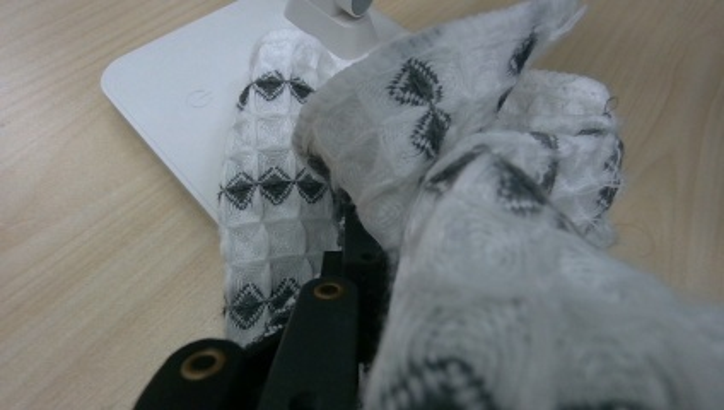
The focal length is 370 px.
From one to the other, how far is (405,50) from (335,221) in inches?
2.01

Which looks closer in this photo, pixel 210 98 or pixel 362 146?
pixel 362 146

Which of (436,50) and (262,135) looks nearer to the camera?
(436,50)

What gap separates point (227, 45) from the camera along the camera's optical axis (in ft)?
0.522

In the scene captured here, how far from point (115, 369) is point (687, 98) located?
276 mm

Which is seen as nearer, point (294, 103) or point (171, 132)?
point (294, 103)

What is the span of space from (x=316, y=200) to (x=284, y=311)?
3.3 centimetres

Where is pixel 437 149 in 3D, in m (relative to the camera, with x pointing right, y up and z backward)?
(0.017, 0.012, -0.083)

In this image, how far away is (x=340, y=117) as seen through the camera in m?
0.088

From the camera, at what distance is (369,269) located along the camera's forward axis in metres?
0.088

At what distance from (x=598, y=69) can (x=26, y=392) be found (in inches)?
10.68

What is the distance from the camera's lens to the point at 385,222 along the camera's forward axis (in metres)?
0.089

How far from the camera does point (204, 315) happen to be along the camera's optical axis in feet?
0.386

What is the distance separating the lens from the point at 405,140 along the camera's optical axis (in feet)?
0.273

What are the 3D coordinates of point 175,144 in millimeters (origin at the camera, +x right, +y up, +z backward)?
(-67, 22, -134)

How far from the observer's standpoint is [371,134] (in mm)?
85

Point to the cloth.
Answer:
(478,171)

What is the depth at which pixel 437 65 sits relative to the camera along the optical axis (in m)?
0.083
